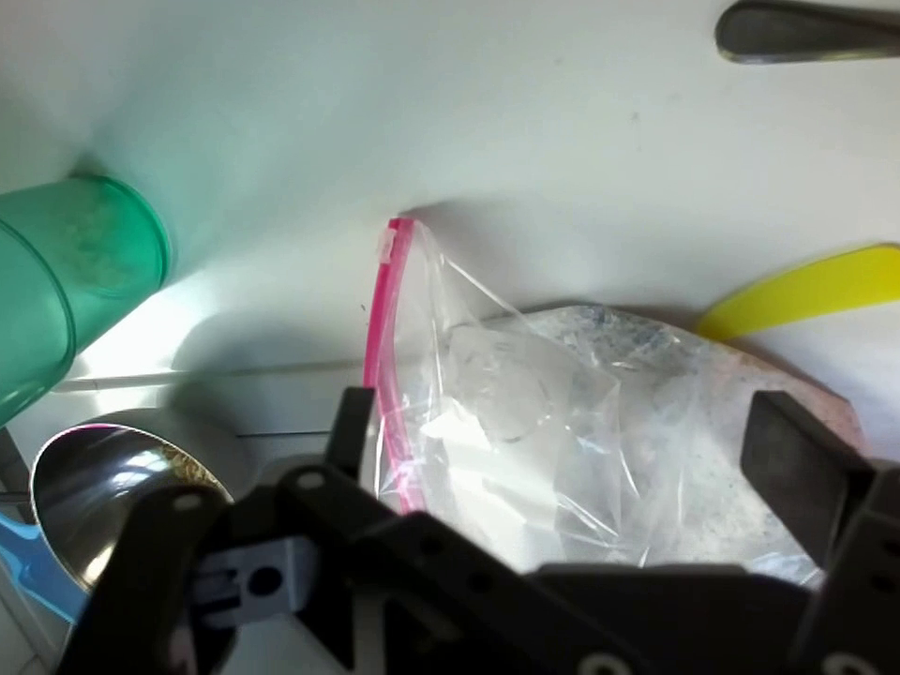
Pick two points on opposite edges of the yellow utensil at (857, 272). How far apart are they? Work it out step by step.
Physical size ≈ 2.3 cm
Opposite edges: (853, 251), (864, 308)
Size in pixels = √((864 − 853)² + (308 − 251)²) = 58 px
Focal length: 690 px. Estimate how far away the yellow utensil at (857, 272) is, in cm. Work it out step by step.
Depth = focal length × physical size / size in pixels = 690 × 2.3 / 58 = 27.4 cm
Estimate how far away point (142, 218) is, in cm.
31.6
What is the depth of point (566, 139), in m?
0.263
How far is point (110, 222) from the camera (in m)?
0.298
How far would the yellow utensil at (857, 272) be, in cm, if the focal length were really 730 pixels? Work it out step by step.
Depth = focal length × physical size / size in pixels = 730 × 2.3 / 58 = 28.9 cm
